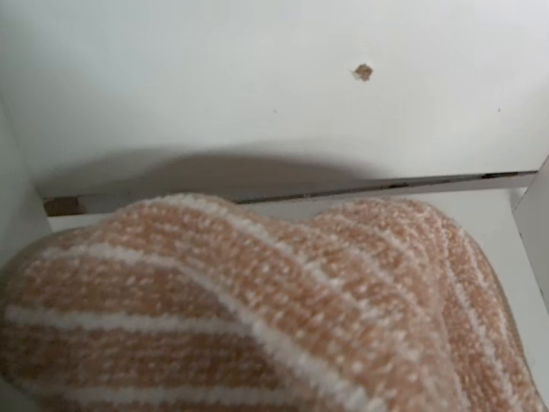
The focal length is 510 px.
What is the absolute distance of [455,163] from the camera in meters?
0.18

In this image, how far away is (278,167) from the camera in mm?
174

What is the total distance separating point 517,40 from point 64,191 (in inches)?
5.57

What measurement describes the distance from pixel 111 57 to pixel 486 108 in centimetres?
10.9

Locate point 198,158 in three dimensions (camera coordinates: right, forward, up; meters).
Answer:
(-0.021, 0.169, 0.014)

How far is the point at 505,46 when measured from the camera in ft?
0.45

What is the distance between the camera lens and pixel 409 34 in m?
0.13

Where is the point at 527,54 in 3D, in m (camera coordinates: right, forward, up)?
(0.076, 0.140, 0.043)

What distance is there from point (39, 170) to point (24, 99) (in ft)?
0.08

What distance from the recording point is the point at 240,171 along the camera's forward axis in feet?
0.57

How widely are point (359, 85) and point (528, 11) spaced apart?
2.07 inches

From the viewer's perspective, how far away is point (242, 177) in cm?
17.7

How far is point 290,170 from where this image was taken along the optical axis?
176mm

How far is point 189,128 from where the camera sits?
6.23 inches

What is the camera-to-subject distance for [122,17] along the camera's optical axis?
0.13 m

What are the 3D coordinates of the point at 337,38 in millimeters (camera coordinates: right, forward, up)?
(17, 136, 42)
